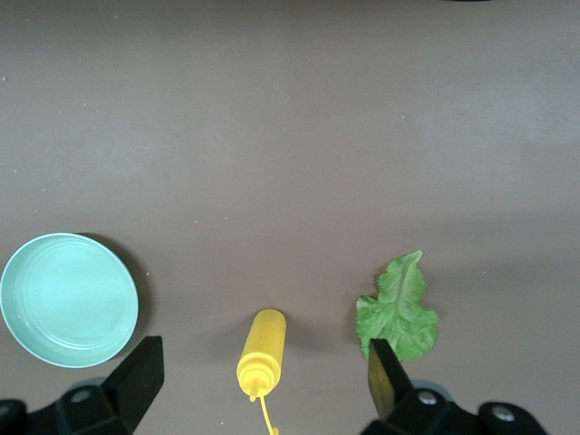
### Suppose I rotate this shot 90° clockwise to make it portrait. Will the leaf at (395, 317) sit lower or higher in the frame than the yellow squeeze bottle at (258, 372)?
lower

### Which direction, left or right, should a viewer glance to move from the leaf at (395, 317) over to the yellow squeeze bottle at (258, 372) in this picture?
left

